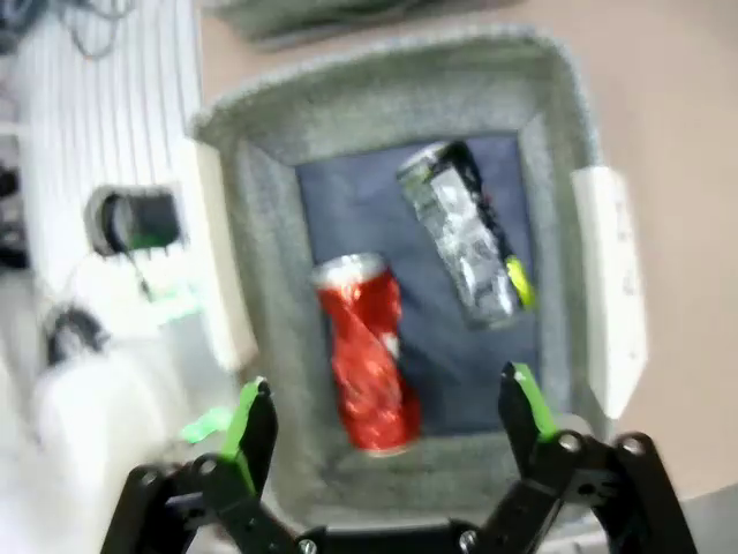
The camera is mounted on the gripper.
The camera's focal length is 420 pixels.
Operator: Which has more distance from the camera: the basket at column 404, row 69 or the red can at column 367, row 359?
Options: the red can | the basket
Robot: the red can
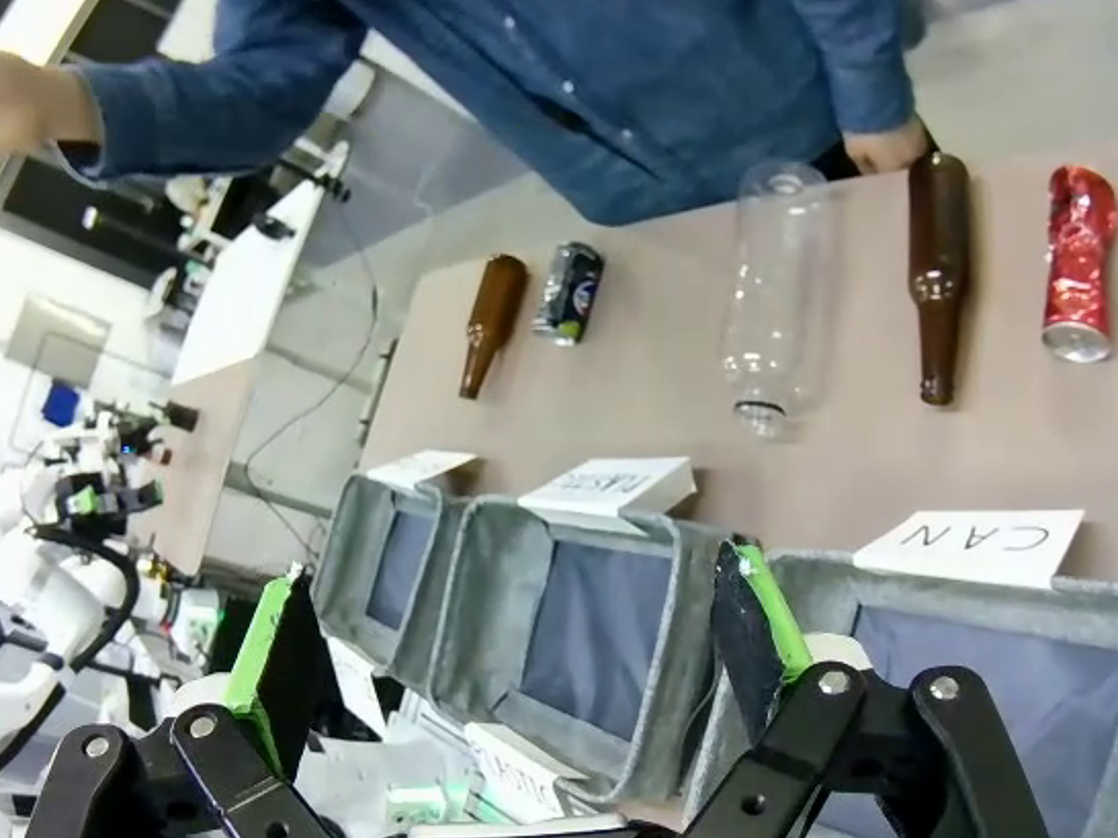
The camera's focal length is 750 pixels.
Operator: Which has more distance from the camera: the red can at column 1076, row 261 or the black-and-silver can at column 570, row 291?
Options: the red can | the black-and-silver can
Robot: the black-and-silver can
